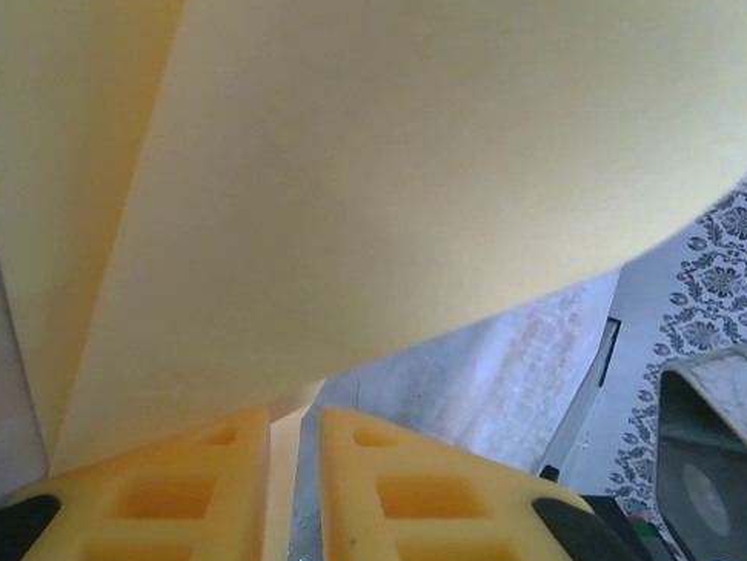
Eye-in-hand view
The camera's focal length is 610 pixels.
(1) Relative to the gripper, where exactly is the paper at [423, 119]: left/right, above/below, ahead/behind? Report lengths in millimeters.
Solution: right: 15, up: 50, forward: 1
